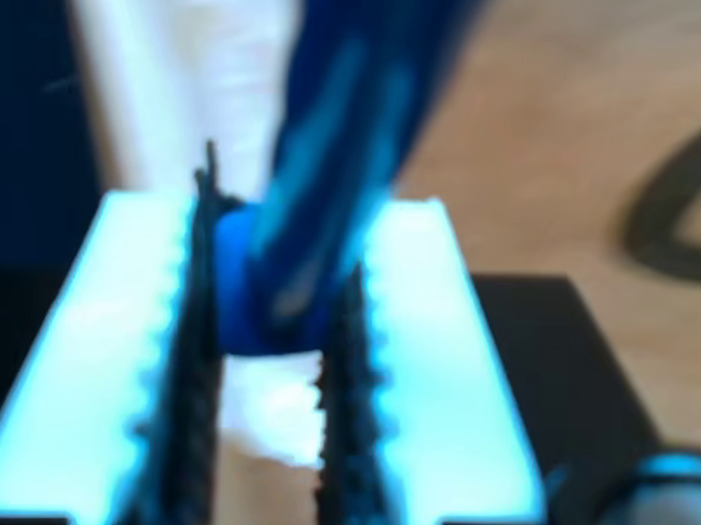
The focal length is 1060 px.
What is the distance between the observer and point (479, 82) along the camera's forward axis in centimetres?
24.3

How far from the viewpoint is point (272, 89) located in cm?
25.6

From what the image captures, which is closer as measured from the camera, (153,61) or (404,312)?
(404,312)

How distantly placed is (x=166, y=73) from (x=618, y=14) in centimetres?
10.7

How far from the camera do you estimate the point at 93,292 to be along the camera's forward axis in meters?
0.086

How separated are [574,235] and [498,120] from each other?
37 mm

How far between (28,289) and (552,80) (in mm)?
172

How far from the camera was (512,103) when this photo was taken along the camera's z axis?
244mm

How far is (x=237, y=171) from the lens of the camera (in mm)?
272

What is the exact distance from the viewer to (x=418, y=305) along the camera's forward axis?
0.286 ft

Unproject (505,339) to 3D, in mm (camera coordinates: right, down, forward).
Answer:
(12, 6, 86)

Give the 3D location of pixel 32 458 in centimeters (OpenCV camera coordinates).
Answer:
(-2.1, 1.3, 6.8)

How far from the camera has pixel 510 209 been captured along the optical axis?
0.262 meters

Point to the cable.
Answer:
[315, 166]

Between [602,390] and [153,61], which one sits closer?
[602,390]

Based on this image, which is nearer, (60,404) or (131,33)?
(60,404)

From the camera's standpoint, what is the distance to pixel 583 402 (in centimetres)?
7.9
